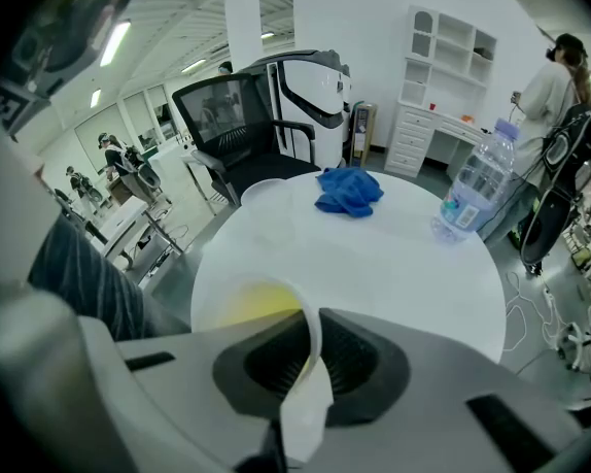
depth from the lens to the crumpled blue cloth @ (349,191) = 23.3 centimeters
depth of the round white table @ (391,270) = 17.7 centimeters
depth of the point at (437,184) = 128.8 centimeters
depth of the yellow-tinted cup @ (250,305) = 12.6 centimeters
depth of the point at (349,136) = 152.6 centimeters
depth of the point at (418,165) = 125.5 centimeters
